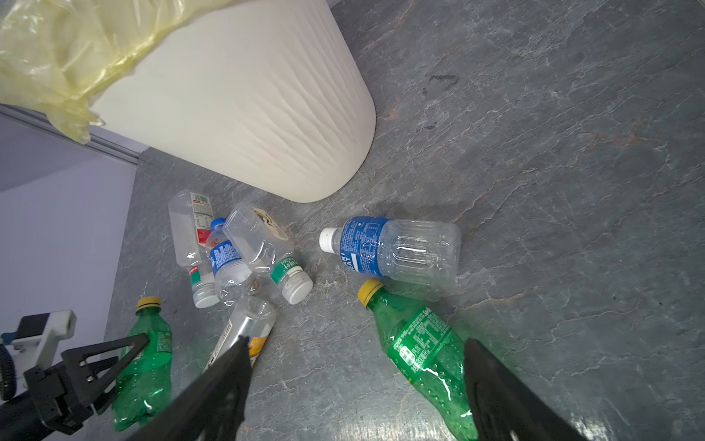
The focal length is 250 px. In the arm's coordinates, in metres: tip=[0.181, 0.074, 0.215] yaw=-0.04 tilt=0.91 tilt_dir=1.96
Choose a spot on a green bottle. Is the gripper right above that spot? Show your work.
Green bottle: at (422, 345)
Spot straight below the gripper: (435, 324)
Offset right in the picture ~ -0.010 m
Offset up in the picture ~ -0.015 m
Picture right, in the arm's axes = (cos(yaw), sin(yaw)) = (cos(-0.04), sin(-0.04)) = (0.999, -0.040)
Picture up, in the arm's axes = (-sin(yaw), cos(yaw)) = (0.040, 0.999)
Move = offset right * picture right + offset up * picture up = -0.010 * (0.999, -0.040) + (-0.015) * (0.040, 0.999) = (-0.011, -0.015) m
Target = tip + move = (0.181, 0.074) + (-0.011, -0.015) = (0.170, 0.059) m
Distance to move = sqrt((-0.011)**2 + (-0.015)**2) = 0.019 m
Lined up (within 0.02 m)? 0.019 < 0.02, so yes
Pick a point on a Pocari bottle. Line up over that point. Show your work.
Pocari bottle: at (402, 250)
Spot straight below the gripper: (435, 324)
Offset right in the picture ~ -0.022 m
Offset up in the picture ~ 0.063 m
Picture right, in the arm's axes = (cos(yaw), sin(yaw)) = (cos(-0.04), sin(-0.04)) = (0.999, -0.040)
Picture up, in the arm's axes = (-sin(yaw), cos(yaw)) = (0.040, 0.999)
Move = offset right * picture right + offset up * picture up = -0.022 * (0.999, -0.040) + 0.063 * (0.040, 0.999) = (-0.019, 0.064) m
Target = tip + move = (0.181, 0.074) + (-0.019, 0.064) = (0.162, 0.138) m
Distance to move = sqrt((-0.019)**2 + 0.064**2) = 0.067 m
Lined up before the move (within 0.02 m)? 0.067 >= 0.02, so no
